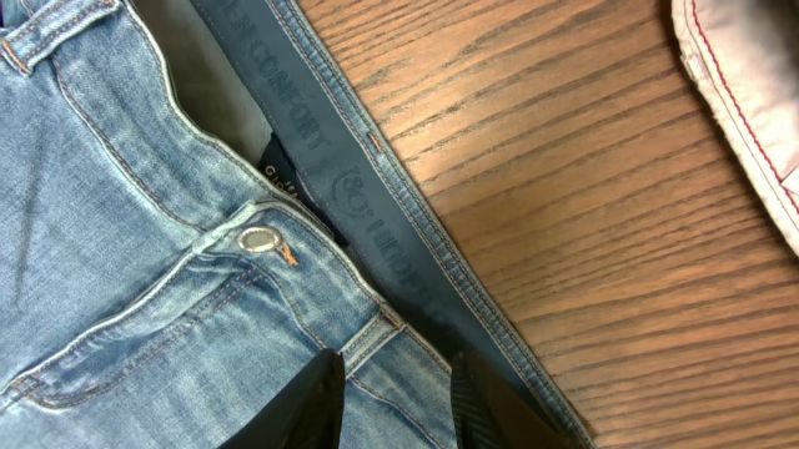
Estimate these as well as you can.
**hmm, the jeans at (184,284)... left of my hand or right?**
Left

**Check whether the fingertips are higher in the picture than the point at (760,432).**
Yes

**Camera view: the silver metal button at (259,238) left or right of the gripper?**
Left

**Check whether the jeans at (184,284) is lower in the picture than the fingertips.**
No

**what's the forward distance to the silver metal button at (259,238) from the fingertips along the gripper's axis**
75 mm

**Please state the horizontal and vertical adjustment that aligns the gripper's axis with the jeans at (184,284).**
Left by 94 mm, down by 28 mm

